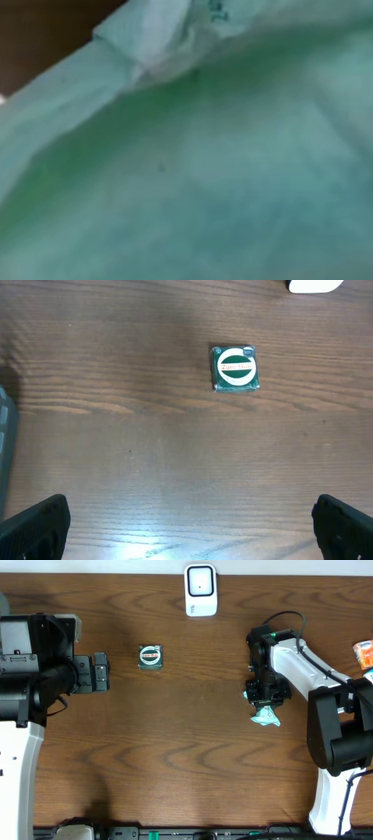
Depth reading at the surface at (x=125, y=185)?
66 mm.
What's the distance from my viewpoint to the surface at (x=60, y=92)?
That's 69 mm.
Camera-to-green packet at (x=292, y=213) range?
I'd estimate 62 mm.
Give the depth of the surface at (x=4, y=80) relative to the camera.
I'd estimate 79 mm.
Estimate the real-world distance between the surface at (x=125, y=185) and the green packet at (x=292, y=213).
Approximately 17 mm.
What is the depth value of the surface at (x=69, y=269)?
Roughly 67 mm.
